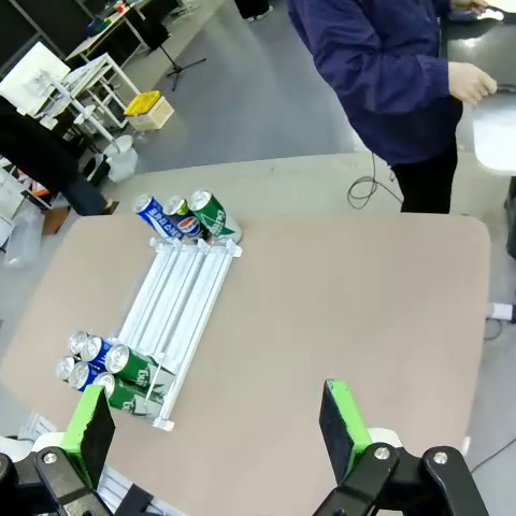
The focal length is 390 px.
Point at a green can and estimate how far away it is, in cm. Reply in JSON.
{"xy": [124, 362], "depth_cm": 60.0}
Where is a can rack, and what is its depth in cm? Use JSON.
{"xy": [167, 317], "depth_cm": 79.2}
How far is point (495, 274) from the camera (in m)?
1.294
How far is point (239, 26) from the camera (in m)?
3.864
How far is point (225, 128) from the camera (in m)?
2.766
